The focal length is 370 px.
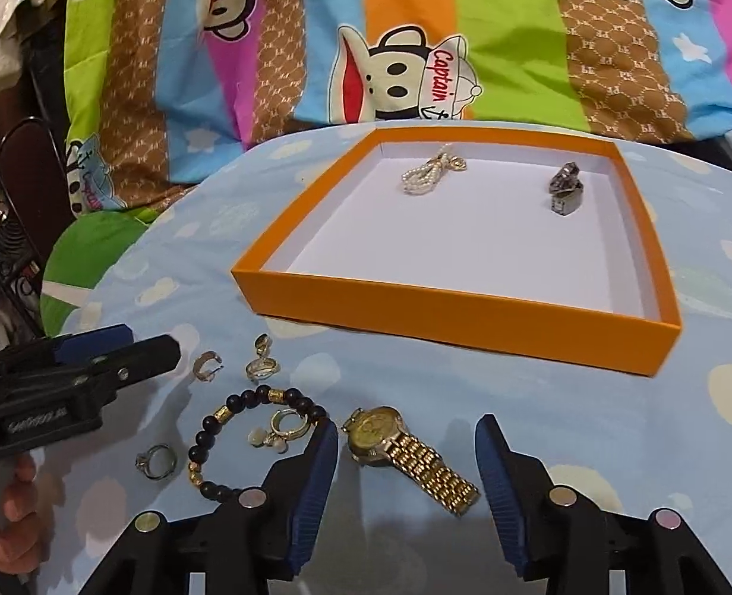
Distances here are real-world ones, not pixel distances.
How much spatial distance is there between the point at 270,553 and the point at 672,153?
1.480 feet

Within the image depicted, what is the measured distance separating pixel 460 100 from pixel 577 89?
16.0cm

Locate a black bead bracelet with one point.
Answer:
(238,443)

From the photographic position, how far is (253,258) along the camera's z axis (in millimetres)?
198

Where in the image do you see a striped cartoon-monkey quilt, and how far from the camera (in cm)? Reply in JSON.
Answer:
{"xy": [404, 44], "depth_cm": 43.0}

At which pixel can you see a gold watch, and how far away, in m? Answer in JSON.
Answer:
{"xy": [410, 457], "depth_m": 0.117}

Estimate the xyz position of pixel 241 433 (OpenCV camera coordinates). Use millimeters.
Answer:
(-58, 59, 152)

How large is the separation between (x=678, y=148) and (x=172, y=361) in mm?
543

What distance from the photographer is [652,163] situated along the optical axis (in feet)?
0.833

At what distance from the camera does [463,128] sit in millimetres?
281

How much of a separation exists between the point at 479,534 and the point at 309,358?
0.109 meters

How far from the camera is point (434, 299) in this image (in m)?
0.141

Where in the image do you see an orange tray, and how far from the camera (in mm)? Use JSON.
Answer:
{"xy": [463, 308], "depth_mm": 138}

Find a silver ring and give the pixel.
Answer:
(157, 460)

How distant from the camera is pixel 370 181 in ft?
0.965

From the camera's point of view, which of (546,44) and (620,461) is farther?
(546,44)

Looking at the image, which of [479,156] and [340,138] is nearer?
[479,156]

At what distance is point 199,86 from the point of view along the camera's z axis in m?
0.531

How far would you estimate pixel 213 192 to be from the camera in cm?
37.8

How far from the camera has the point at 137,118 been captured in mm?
516

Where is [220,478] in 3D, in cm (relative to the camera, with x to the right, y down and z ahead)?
(-6.6, 7.6, 13.7)
